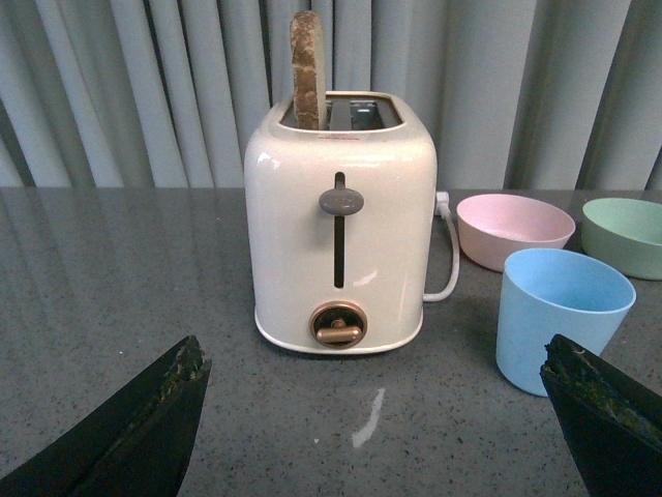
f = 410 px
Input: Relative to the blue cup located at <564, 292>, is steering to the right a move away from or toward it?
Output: Toward
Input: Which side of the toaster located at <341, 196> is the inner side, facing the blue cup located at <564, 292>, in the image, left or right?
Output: Right
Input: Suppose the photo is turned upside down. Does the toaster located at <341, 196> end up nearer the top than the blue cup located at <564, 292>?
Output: No
